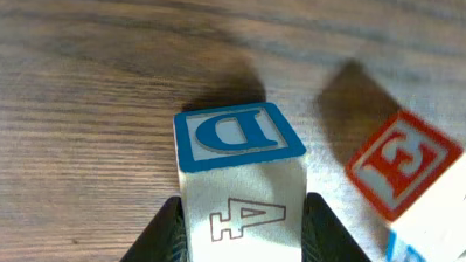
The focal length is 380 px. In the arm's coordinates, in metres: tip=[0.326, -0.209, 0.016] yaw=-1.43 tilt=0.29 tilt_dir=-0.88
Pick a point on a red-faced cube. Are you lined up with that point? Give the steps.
Red-faced cube: pixel (438, 199)
Spot straight below the gripper: (243, 215)
Gap right in the picture ≈ 0.057 m
Gap up in the picture ≈ -0.002 m
Picture right, in the arm's axes = (cos(yaw), sin(yaw)) = (cos(-1.43), sin(-1.43)) = (0.140, -0.990)
Picture up, in the arm's axes = (-sin(yaw), cos(yaw)) = (0.990, 0.140)
Move = gap right × picture right + gap up × picture up = 0.057 × (0.140, -0.990) + (-0.002) × (0.990, 0.140) = (0.006, -0.057) m
Goal = tip + move = (0.326, -0.209) + (0.006, -0.057) = (0.332, -0.266) m
Length of the move = √(0.006² + (-0.057)²) = 0.057 m
Lined up (within 0.02 m)? 0.057 ≥ 0.02, so no
